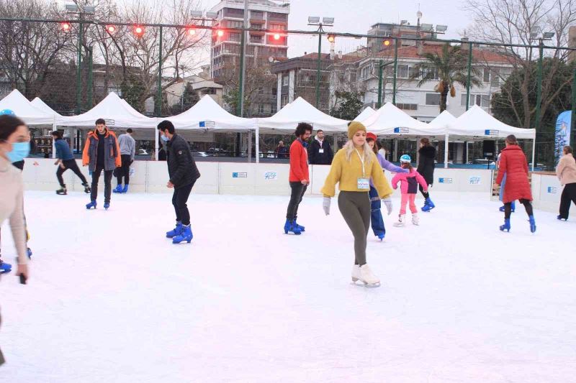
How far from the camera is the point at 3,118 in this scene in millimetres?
3160

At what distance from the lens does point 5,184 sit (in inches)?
123

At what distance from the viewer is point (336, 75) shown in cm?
4788

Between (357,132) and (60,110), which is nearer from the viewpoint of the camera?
(357,132)

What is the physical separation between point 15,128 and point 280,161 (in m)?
24.2

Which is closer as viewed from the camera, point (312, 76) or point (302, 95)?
point (302, 95)

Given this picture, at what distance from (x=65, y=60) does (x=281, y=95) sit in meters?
33.4

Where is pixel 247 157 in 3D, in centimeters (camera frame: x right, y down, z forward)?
(-182, -151, 2912)

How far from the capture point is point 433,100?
5925 centimetres

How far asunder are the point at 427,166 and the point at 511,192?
4733 millimetres

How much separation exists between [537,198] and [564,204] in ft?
9.67

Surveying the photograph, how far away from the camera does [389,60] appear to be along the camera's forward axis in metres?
51.2

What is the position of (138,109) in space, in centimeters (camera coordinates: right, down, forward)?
(-783, -430, 3419)

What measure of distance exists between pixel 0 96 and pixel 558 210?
3167cm

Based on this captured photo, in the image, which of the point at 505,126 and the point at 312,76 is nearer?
the point at 505,126

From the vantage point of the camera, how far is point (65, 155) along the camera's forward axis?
15109 millimetres

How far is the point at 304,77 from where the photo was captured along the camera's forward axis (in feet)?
212

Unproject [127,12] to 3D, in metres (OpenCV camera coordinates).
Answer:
(-8.63, -9.65, 35.12)

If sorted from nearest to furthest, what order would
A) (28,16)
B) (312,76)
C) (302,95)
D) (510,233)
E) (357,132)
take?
(357,132), (510,233), (28,16), (302,95), (312,76)

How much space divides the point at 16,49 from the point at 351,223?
3393 centimetres

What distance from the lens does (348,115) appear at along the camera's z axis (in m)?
33.1

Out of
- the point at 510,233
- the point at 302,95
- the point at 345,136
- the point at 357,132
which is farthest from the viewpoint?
the point at 302,95

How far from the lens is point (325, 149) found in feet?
55.9
